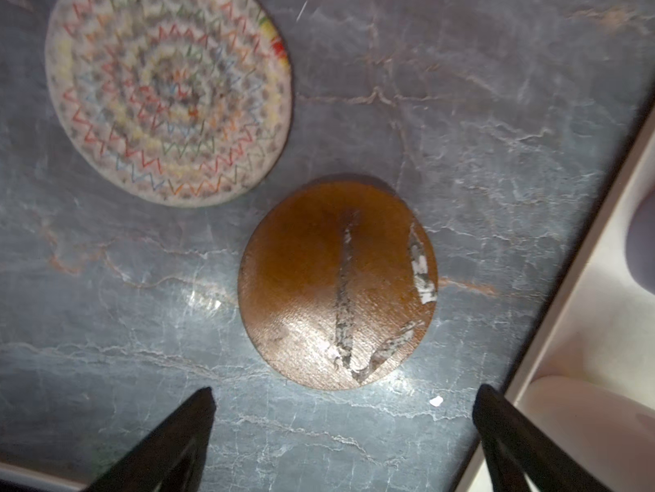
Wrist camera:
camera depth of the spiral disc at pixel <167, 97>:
13 cm.
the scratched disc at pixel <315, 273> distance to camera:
15 cm.
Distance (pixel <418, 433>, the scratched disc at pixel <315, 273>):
13 cm.
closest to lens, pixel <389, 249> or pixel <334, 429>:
Pixel <389, 249>.
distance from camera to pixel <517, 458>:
7 cm.
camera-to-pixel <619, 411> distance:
14 cm.
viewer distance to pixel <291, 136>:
15 cm.
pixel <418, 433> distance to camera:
18 cm.
